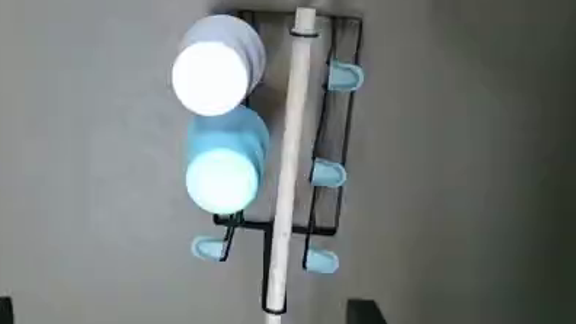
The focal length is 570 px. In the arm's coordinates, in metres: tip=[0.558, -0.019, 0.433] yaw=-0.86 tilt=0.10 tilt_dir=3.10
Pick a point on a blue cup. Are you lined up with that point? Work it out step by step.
Blue cup: pixel (223, 172)
Spot straight below the gripper: (235, 108)
Gap right in the picture ≈ -0.007 m
Gap up in the picture ≈ -0.040 m
Picture right, in the arm's axes = (cos(yaw), sin(yaw)) = (cos(-0.86), sin(-0.86)) = (0.652, -0.758)
Picture up, in the arm's axes = (-sin(yaw), cos(yaw)) = (0.758, 0.652)
Move = gap right * picture right + gap up * picture up = -0.007 * (0.652, -0.758) + (-0.040) * (0.758, 0.652) = (-0.035, -0.021) m
Target = tip + move = (0.558, -0.019) + (-0.035, -0.021) = (0.523, -0.040) m
Distance to move = sqrt((-0.035)^2 + (-0.021)^2) = 0.041 m
Lined up (within 0.02 m)? 0.041 >= 0.02, so no
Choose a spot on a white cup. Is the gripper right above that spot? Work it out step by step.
White cup: pixel (217, 73)
Spot straight below the gripper: (235, 108)
Gap right in the picture ≈ -0.010 m
Gap up in the picture ≈ 0.035 m
Picture right, in the arm's axes = (cos(yaw), sin(yaw)) = (cos(-0.86), sin(-0.86)) = (0.652, -0.758)
Picture up, in the arm's axes = (-sin(yaw), cos(yaw)) = (0.758, 0.652)
Move = gap right * picture right + gap up * picture up = -0.010 * (0.652, -0.758) + 0.035 * (0.758, 0.652) = (0.020, 0.030) m
Target = tip + move = (0.558, -0.019) + (0.020, 0.030) = (0.578, 0.011) m
Distance to move = sqrt(0.020^2 + 0.030^2) = 0.036 m
Lined up (within 0.02 m)? 0.036 >= 0.02, so no
